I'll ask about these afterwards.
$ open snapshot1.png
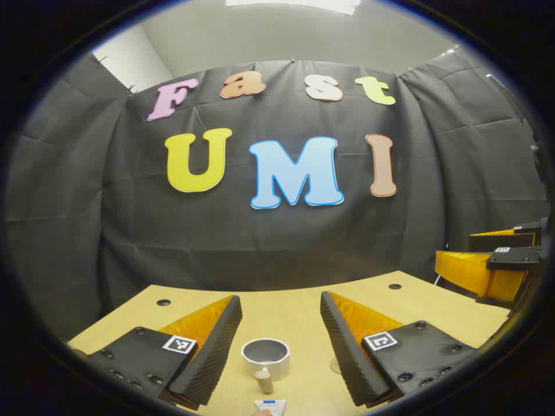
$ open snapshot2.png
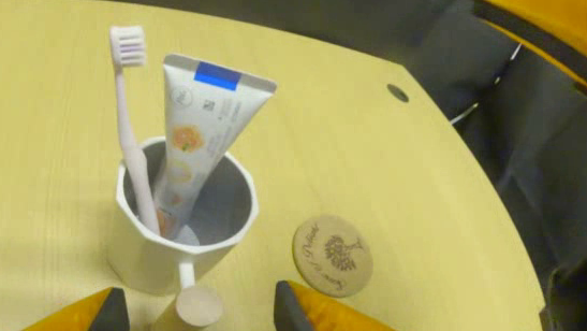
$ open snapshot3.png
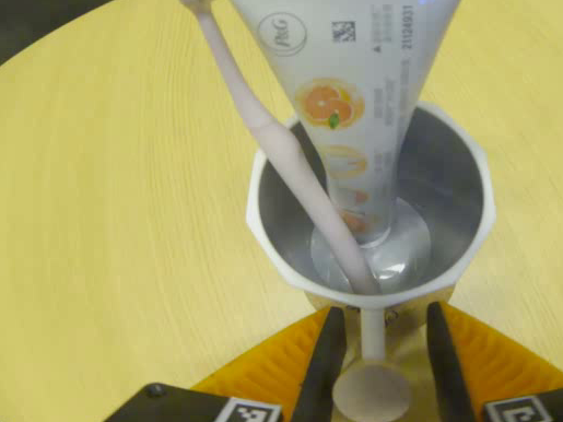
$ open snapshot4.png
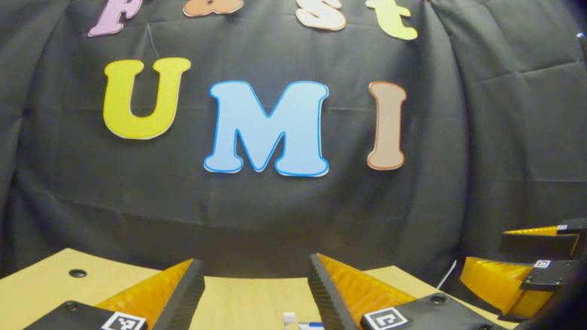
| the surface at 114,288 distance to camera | 43.5 cm |
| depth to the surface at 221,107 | 61.6 cm |
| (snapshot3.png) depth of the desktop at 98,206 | 28.9 cm |
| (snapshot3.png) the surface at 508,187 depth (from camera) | 21.4 cm |
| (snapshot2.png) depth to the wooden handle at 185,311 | 14.3 cm |
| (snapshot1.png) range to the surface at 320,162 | 66.8 cm |
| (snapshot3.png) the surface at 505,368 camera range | 7.8 cm |
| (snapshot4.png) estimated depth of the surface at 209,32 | 60.3 cm |
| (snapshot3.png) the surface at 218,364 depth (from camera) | 22.5 cm |
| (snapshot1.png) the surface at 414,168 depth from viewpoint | 63.3 cm |
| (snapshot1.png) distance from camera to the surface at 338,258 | 67.5 cm |
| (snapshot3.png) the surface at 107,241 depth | 27.7 cm |
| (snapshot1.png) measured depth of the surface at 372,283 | 60.0 cm |
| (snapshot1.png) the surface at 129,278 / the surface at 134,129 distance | 86.3 cm |
